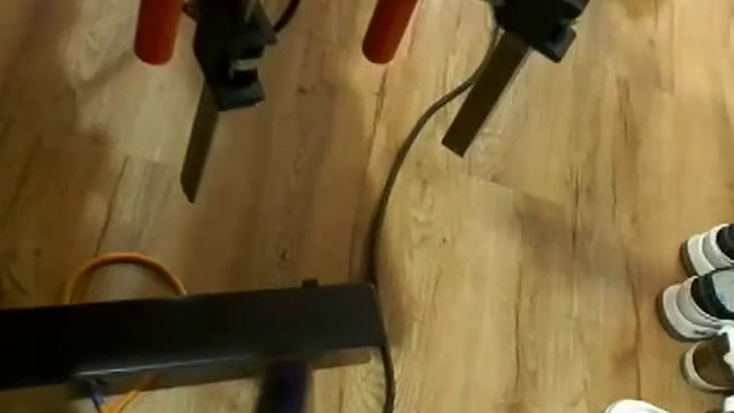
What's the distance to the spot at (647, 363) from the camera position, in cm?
121.8 centimeters
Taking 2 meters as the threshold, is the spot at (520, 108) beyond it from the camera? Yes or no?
No
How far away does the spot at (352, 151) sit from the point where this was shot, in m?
1.270 meters
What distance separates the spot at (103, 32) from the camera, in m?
1.276 meters
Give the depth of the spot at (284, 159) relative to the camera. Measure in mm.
1236 millimeters
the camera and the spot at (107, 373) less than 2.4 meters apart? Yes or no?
Yes
